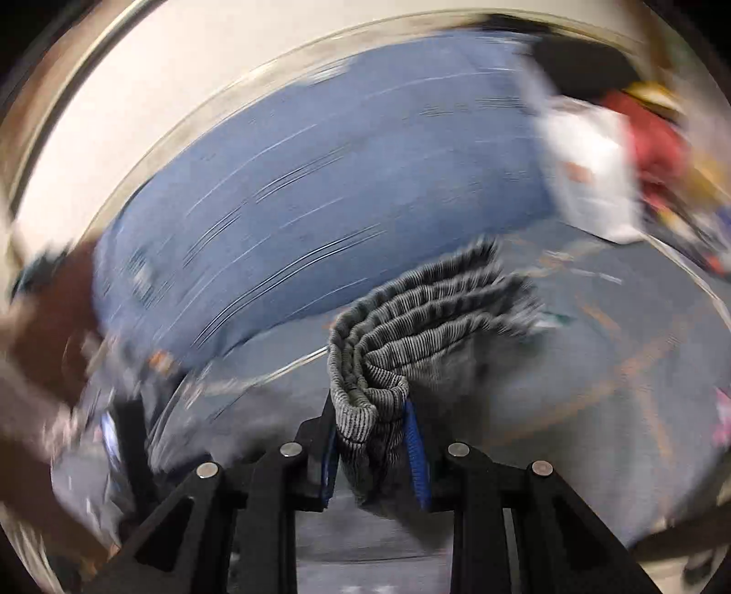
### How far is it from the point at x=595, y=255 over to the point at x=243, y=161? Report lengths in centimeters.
59.5 centimeters

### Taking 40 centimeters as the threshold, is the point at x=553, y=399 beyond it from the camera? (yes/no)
No

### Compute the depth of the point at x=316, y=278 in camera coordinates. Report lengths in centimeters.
49.5 centimeters

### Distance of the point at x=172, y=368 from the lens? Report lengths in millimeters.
549 millimeters

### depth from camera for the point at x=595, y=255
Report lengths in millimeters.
287 millimeters

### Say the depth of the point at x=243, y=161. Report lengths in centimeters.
42.4 centimeters

